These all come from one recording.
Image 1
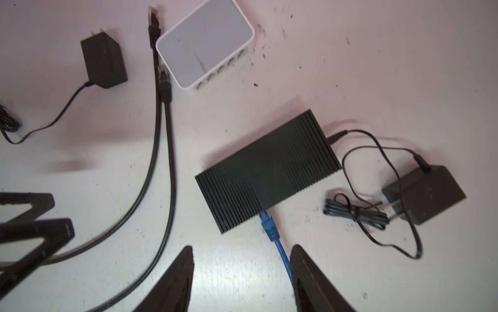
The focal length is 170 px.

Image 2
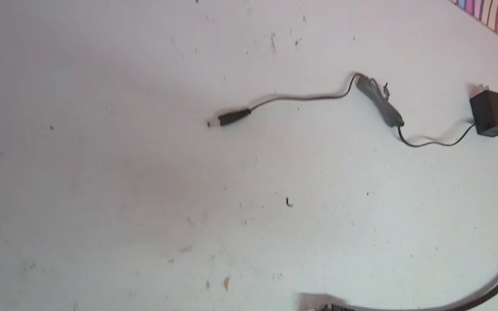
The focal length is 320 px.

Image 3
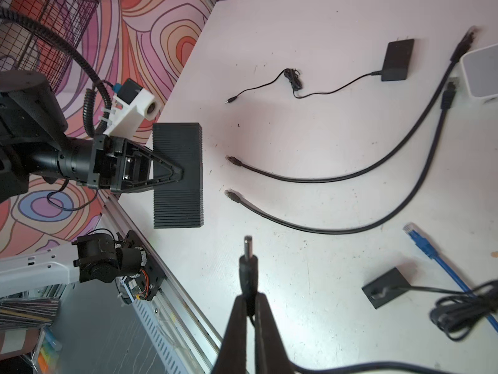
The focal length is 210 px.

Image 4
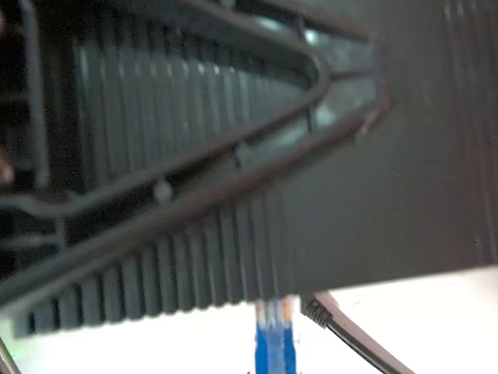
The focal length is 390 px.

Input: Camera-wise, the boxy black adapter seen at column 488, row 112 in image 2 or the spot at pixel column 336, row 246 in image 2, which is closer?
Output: Measured from the camera, the closer of the boxy black adapter seen at column 488, row 112 in image 2 and the spot at pixel column 336, row 246 in image 2 is the spot at pixel column 336, row 246 in image 2.
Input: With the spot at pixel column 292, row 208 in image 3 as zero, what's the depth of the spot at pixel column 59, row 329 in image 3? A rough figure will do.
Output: Taking the spot at pixel column 292, row 208 in image 3 as the reference, the spot at pixel column 59, row 329 in image 3 is farther away by 0.28 meters.
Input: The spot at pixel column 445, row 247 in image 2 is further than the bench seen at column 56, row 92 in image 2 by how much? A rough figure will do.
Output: Along the depth axis, the spot at pixel column 445, row 247 in image 2 lies beyond the bench seen at column 56, row 92 in image 2 by 0.05 meters.
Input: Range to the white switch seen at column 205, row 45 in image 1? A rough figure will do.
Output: The distance from the camera to the white switch seen at column 205, row 45 in image 1 is 0.20 meters.
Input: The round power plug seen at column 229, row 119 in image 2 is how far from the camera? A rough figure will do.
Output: The round power plug seen at column 229, row 119 in image 2 sits 0.26 meters from the camera.
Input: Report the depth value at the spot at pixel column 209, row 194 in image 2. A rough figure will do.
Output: Along the camera's viewing axis, the spot at pixel column 209, row 194 in image 2 is 0.24 meters out.
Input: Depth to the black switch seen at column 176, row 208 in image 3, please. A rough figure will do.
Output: Judging by eye, the black switch seen at column 176, row 208 in image 3 is 0.29 meters from the camera.
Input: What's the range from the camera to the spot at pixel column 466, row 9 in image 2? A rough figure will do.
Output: The spot at pixel column 466, row 9 in image 2 has a depth from the camera of 0.47 meters.
